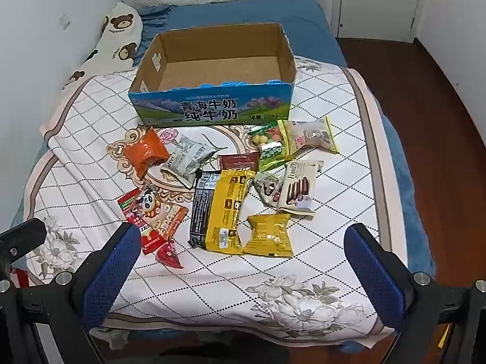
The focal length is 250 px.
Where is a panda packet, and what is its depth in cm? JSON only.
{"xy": [158, 212], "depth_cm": 47.8}
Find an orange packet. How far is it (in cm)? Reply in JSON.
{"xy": [146, 152], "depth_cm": 51.6}
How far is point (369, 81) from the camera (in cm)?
156.4
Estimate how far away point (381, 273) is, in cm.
8.3
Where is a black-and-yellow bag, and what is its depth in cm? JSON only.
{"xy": [221, 209], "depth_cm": 45.6}
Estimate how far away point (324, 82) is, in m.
0.583
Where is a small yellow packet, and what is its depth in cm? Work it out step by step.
Pixel: (268, 235)
Edges: (267, 256), (270, 213)
Apparent size = √((270 - 267)² + (256 - 213)²) = 43 px
True size ≈ 7.8 cm
Distance = focal length · true size / apparent size = 250 · 7.8 / 43 = 45.3 cm
